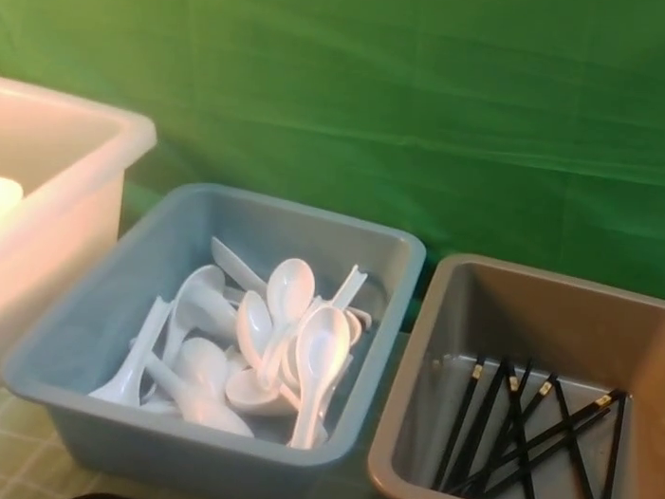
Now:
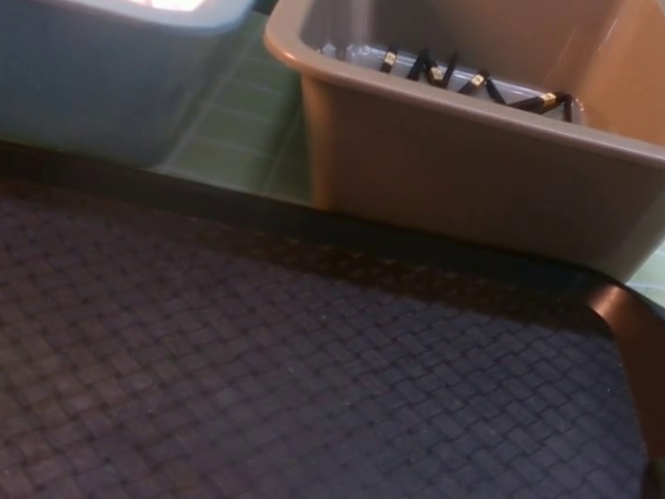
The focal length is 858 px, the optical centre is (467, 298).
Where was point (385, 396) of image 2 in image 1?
out of view
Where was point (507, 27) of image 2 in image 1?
[573, 341]
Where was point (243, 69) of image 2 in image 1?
hidden
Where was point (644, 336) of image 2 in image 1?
out of view
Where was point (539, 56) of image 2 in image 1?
[599, 361]
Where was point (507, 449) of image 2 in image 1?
out of view
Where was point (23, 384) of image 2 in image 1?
out of view
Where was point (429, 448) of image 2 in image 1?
out of view
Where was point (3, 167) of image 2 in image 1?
out of view
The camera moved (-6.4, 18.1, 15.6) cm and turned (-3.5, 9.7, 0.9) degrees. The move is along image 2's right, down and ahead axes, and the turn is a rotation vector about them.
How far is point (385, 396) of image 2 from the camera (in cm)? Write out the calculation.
Match in image 1: out of view, so can't triangulate
Depth ~ 32.7 cm
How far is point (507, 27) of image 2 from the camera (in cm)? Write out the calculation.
Match in image 1: (573, 341)
Lens distortion: small
Without the rotation = (573, 341) rotated by (3.5, -9.7, -0.9) degrees = (427, 288)
Disparity in y = 288 - 27 = 261 px
Pixels from centre = 288 - 298 = -10 px
Depth = (focal length * move down - pixels from centre * move ahead) / disparity = (858 * 18.1 - (-10) * 15.6) / 261 = (15529.8 - (-156)) / 261 = 15685.8 / 261 = 60.1 cm
